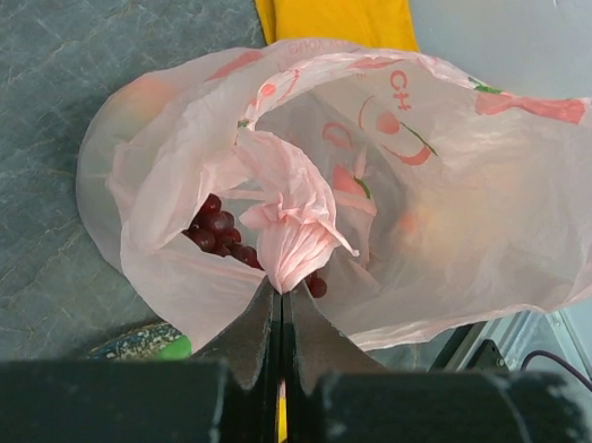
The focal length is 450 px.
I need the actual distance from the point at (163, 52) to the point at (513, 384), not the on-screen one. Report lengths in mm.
Roughly 435 mm in a straight line.
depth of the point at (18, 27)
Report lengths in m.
Roughly 0.34 m from the viewpoint.
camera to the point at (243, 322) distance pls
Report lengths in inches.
That's 4 in.
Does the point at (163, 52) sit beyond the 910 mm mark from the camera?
no
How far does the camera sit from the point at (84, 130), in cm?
Around 36 cm.
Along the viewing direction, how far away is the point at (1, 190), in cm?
It's about 32 cm away.
